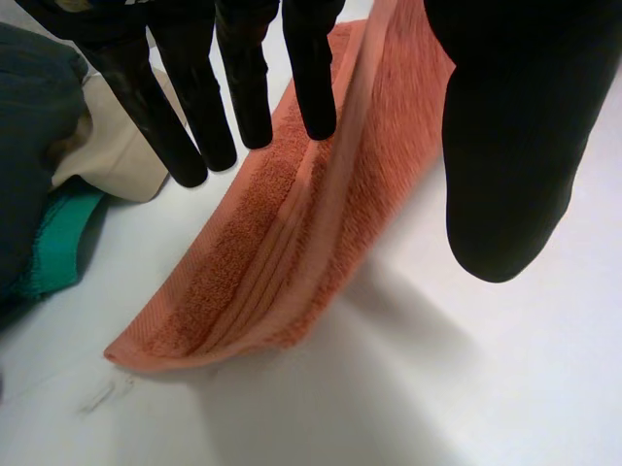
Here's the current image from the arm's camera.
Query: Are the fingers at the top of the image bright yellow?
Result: No, the fingers at the top of the image are black.
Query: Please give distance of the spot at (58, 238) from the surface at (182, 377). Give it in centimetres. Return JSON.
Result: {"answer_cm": 12.2}
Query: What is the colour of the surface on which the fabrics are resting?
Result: The surface is white.
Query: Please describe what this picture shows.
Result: The picture shows black fingers above a folded orange terry cloth on a white surface, with dark, beige and teal fabrics on the left.
